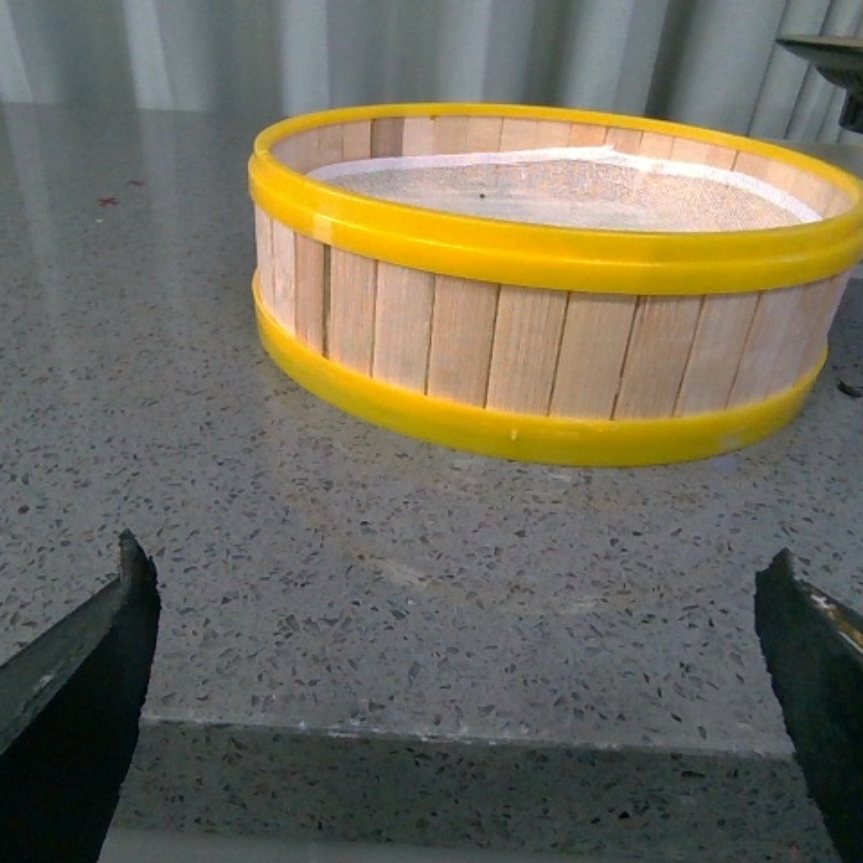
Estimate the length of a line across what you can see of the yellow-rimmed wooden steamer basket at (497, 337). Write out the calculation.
Real size ≈ 18.5 cm
Opposite edges: (257, 256), (833, 313)
Size in pixels = √((833 - 257)² + (313 - 256)²) = 579 px
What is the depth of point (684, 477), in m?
0.209
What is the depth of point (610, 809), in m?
0.141
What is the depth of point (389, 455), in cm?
21.3
